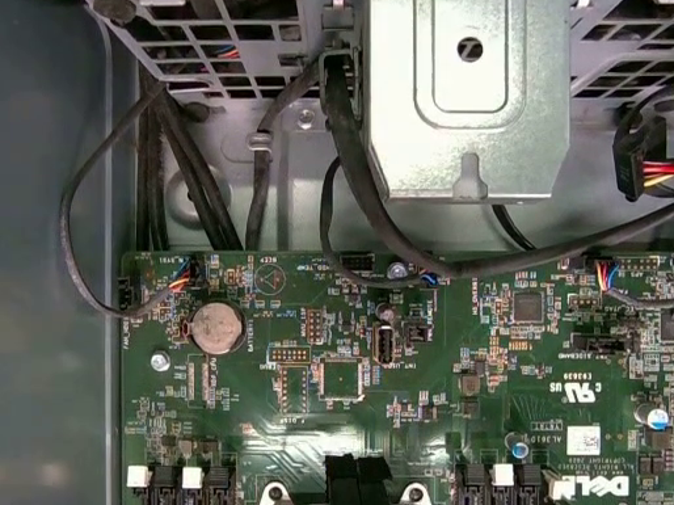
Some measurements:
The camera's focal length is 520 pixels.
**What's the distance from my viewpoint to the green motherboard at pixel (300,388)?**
20.4 cm.

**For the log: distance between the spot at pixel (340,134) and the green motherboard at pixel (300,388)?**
11.0 cm.

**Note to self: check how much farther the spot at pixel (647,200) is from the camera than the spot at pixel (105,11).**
8.3 cm.

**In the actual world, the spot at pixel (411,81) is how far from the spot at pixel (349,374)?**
11.9 cm.

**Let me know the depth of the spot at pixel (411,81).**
12.6 cm.

